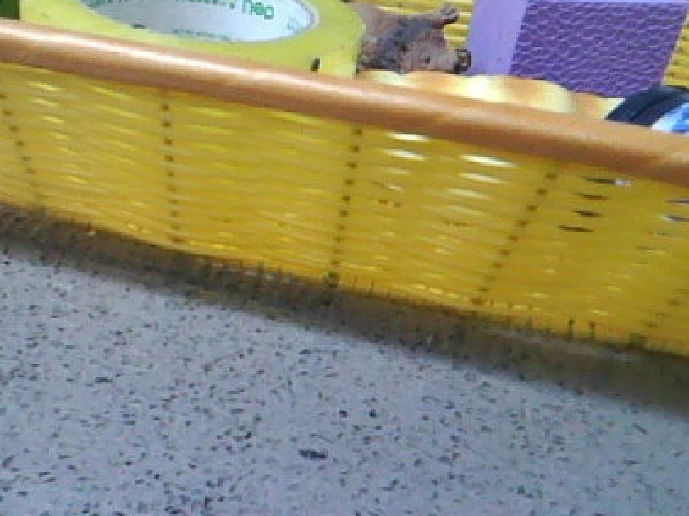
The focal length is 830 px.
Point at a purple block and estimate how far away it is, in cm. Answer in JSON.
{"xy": [578, 26], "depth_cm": 30.3}
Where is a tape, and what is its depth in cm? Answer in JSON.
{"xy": [197, 10], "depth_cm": 31.2}
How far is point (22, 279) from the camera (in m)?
0.233
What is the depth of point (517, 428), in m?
0.203
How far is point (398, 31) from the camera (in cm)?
34.3
